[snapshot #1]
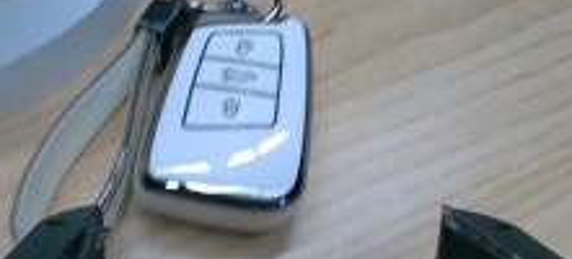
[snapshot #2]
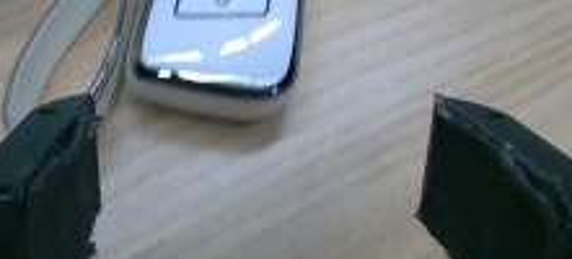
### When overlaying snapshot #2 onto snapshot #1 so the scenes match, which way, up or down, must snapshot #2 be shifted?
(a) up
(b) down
(b) down

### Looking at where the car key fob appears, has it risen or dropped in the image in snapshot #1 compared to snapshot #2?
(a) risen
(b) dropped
(b) dropped

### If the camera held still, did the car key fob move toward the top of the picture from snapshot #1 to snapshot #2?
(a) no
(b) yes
(b) yes

